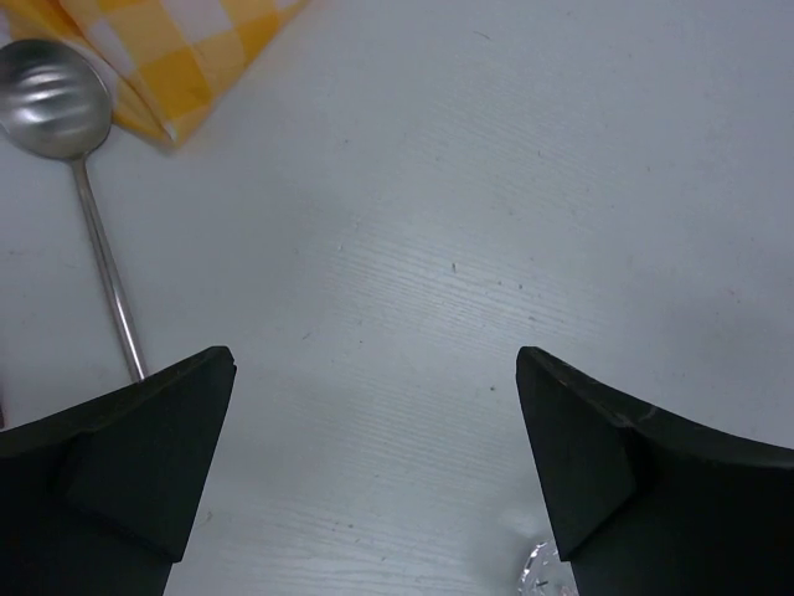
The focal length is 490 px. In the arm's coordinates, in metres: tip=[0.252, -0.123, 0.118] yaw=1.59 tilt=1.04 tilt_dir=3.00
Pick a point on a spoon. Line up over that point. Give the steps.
Spoon: pixel (56, 111)
Going straight down, the gripper lands at: (334, 363)
Offset right in the picture ≈ -0.131 m
Offset up in the picture ≈ 0.113 m
Picture right, in the arm's axes = (cos(yaw), sin(yaw)) = (cos(1.59), sin(1.59)) = (-0.019, 1.000)
Picture up, in the arm's axes = (-sin(yaw), cos(yaw)) = (-1.000, -0.019)
Move = offset right × picture right + offset up × picture up = -0.131 × (-0.019, 1.000) + 0.113 × (-1.000, -0.019) = (-0.111, -0.133) m
Goal = tip + move = (0.252, -0.123) + (-0.111, -0.133) = (0.141, -0.256) m
Length of the move = √((-0.111)² + (-0.133)²) = 0.173 m
Lined up before the move (within 0.02 m)? 0.173 ≥ 0.02, so no
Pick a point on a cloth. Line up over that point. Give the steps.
Cloth: pixel (166, 56)
Going straight down, the gripper lands at: (334, 363)
Offset right in the picture ≈ -0.084 m
Offset up in the picture ≈ 0.141 m
Picture right, in the arm's axes = (cos(yaw), sin(yaw)) = (cos(1.59), sin(1.59)) = (-0.019, 1.000)
Picture up, in the arm's axes = (-sin(yaw), cos(yaw)) = (-1.000, -0.019)
Move = offset right × picture right + offset up × picture up = -0.084 × (-0.019, 1.000) + 0.141 × (-1.000, -0.019) = (-0.139, -0.087) m
Goal = tip + move = (0.252, -0.123) + (-0.139, -0.087) = (0.113, -0.210) m
Length of the move = √((-0.139)² + (-0.087)²) = 0.164 m
Lined up before the move (within 0.02 m)? 0.164 ≥ 0.02, so no
